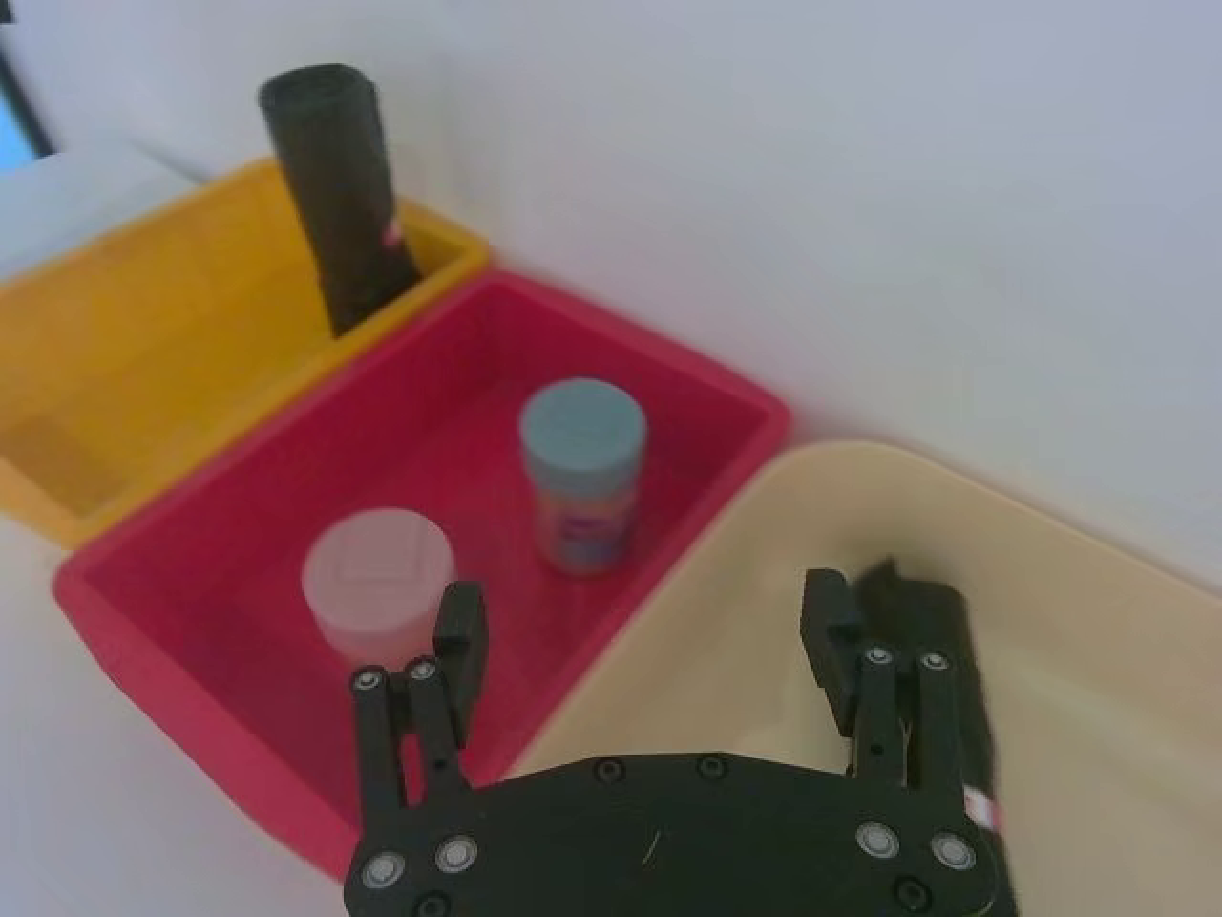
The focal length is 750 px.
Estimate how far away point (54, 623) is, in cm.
31.8
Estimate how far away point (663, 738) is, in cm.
29.6
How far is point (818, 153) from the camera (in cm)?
26.9
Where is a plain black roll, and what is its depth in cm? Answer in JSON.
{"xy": [319, 109], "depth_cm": 30.3}
